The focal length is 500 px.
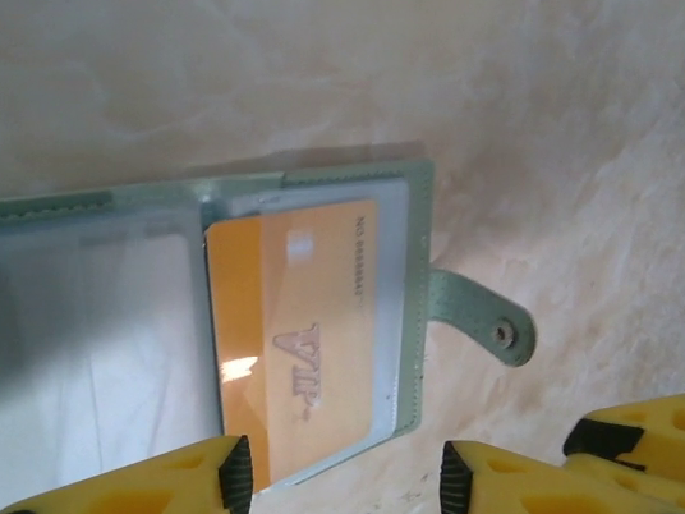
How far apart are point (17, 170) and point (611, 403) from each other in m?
0.408

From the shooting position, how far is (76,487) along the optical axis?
6.9 centimetres

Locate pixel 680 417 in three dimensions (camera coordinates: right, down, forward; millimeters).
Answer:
(92, 44, 134)

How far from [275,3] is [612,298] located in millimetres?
286

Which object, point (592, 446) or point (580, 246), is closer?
point (592, 446)

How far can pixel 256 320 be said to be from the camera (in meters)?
0.137

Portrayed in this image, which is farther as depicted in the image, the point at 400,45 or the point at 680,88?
the point at 680,88

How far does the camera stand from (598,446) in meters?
0.132

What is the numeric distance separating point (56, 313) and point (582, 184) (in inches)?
9.31

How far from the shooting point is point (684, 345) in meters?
0.468

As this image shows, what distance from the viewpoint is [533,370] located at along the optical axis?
0.901 ft

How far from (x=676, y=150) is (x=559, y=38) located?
171 millimetres

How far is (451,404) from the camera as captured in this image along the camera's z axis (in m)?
0.231

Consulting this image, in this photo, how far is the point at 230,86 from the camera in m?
0.125

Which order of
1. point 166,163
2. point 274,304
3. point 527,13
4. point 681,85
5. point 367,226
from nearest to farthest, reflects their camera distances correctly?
point 166,163
point 274,304
point 367,226
point 527,13
point 681,85

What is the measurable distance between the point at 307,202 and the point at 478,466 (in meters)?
0.088

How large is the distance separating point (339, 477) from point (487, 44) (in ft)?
0.558

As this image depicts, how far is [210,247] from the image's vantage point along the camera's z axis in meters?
0.124

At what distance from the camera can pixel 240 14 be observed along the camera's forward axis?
122mm

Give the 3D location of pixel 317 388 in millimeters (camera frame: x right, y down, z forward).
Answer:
(-8, 42, 159)

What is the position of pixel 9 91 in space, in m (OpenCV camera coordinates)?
(-0.064, -0.032, 0.097)

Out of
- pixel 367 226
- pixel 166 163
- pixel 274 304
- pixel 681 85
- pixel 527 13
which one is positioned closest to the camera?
pixel 166 163

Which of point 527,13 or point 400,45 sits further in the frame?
point 527,13
